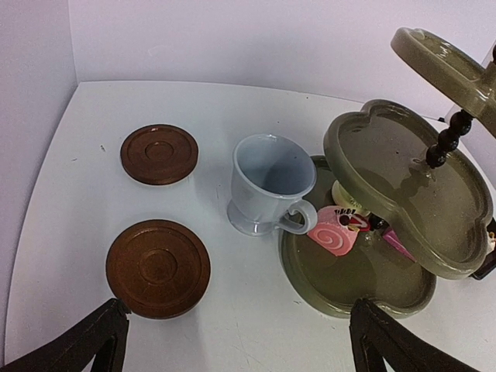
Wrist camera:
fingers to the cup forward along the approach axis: 22.2 centimeters
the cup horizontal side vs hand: right
